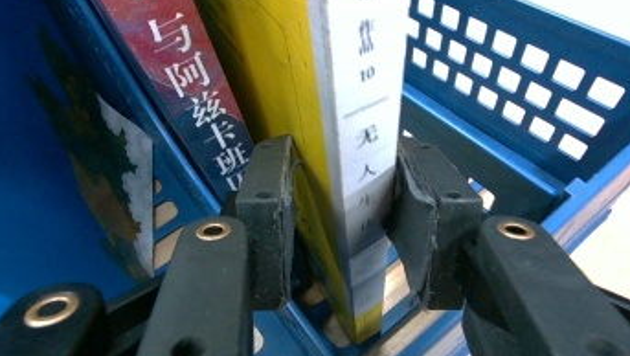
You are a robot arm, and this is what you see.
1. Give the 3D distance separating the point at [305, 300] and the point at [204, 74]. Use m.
0.134m
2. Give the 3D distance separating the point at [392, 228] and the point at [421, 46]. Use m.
0.182m
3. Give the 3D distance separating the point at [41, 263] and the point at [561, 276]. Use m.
0.126m
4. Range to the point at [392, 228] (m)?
I'd estimate 0.102m.
